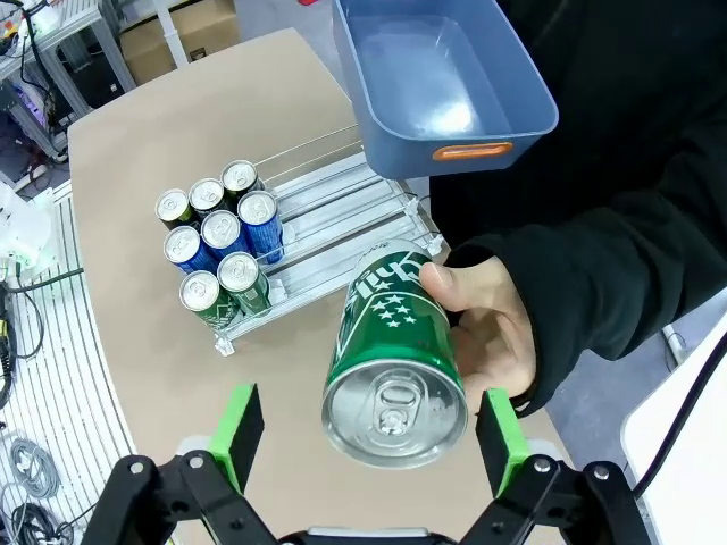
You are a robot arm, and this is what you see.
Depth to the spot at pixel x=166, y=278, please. Estimated at 63 centimetres.
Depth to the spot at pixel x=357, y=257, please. Estimated at 64 centimetres.
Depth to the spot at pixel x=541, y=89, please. Estimated at 38 centimetres.
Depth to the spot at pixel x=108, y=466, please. Estimated at 63 centimetres.
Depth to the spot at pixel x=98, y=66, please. Estimated at 164 centimetres.
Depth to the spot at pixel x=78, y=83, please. Estimated at 161 centimetres.
